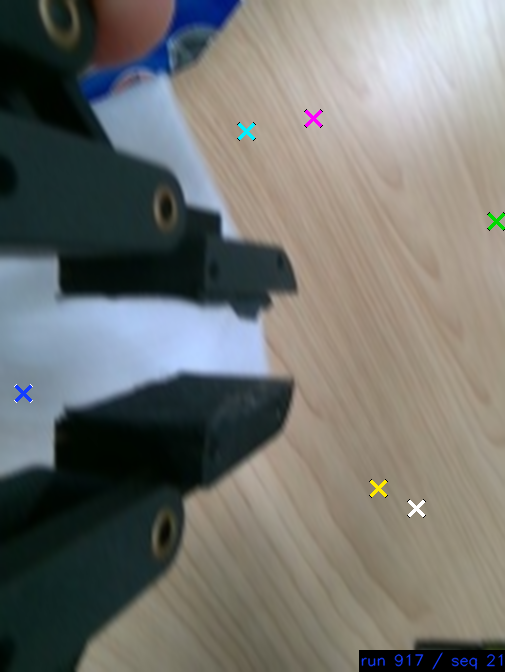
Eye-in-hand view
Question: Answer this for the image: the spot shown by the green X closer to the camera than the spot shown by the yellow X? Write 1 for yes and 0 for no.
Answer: 0

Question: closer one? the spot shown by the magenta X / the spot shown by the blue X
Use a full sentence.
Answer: Weighing the spot shown by the magenta X against the spot shown by the blue X for camera distance, the nearer is the spot shown by the blue X.

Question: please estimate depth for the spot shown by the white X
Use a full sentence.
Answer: The spot shown by the white X sits 0.263 metres from the camera.

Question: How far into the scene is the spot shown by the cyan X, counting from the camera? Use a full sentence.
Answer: The camera sees the spot shown by the cyan X at a depth of 0.180 metres.

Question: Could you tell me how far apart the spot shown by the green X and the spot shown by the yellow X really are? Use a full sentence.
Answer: As the crow flies, the spot shown by the green X to the spot shown by the yellow X is 0.154 metres.

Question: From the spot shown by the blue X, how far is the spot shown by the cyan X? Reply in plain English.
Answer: Straight-line distance, the spot shown by the blue X to the spot shown by the cyan X: 0.108 metres.

